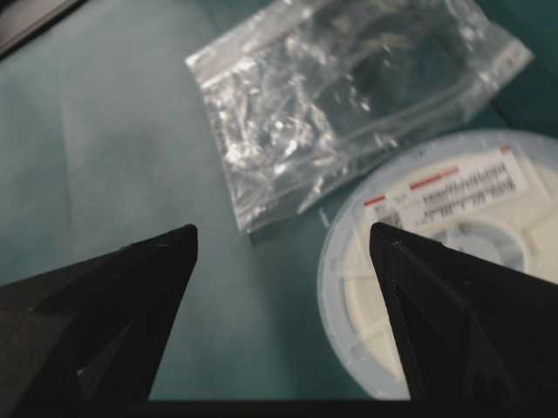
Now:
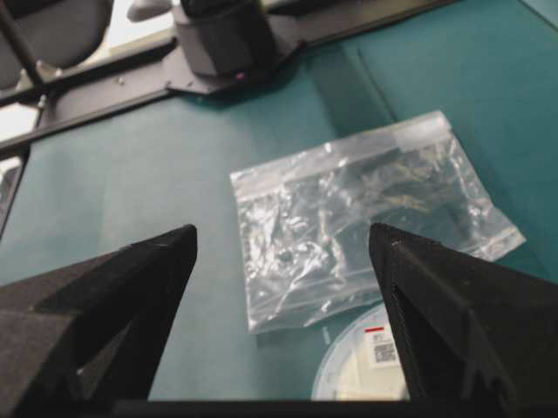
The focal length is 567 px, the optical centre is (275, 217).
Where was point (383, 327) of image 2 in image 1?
[384, 197]
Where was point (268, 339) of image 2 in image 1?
[261, 235]
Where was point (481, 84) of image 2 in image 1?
out of view
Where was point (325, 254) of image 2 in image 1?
[307, 127]
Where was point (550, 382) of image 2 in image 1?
on the gripper
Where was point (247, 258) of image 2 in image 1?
[223, 151]
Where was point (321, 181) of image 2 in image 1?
[287, 41]
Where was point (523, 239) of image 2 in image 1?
[531, 55]
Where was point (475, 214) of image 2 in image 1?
[469, 37]
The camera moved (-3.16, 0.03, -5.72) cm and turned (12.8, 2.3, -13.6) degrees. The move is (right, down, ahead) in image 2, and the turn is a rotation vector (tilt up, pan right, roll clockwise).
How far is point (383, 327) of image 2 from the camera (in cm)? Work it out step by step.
Match in image 1: (384, 197)
Lens distortion: small
Without the rotation = (384, 197) rotated by (-12.8, -2.3, 13.6) degrees = (349, 348)
Disparity in x = 349 - 383 = -34 px
Pixels from centre = 349 - 275 = 74 px
Depth = (focal length * move right - pixels from centre * move ahead) / disparity = (567 * (-3.16) - 74 * (-5.72)) / (-34) = (-1791.72 - (-423.28)) / (-34) = -1368.44 / (-34) = 40.2 cm
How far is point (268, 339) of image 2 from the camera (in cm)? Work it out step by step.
Match in image 1: (261, 235)
Lens distortion: small
Without the rotation = (261, 235) rotated by (-12.8, -2.3, 13.6) degrees = (218, 357)
Disparity in x = 218 - 268 = -50 px
Pixels from centre = 218 - 275 = -57 px
Depth = (focal length * move right - pixels from centre * move ahead) / disparity = (567 * (-3.16) - (-57) * (-5.72)) / (-50) = (-1791.72 - 326.04) / (-50) = -2117.76 / (-50) = 42.4 cm
